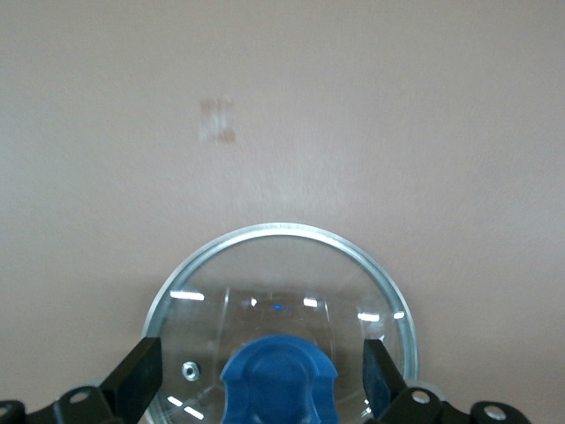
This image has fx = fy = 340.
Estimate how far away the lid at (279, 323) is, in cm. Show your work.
Actual span ≈ 16.8 cm
Edges: (146, 323), (412, 323)
Span in pixels = 412 − 146 = 266 px
Depth = focal length × actual span / span in pixels = 340 × 16.8 / 266 = 21.5 cm
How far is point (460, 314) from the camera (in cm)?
22.0
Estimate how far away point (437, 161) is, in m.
0.23
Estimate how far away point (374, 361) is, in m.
0.13
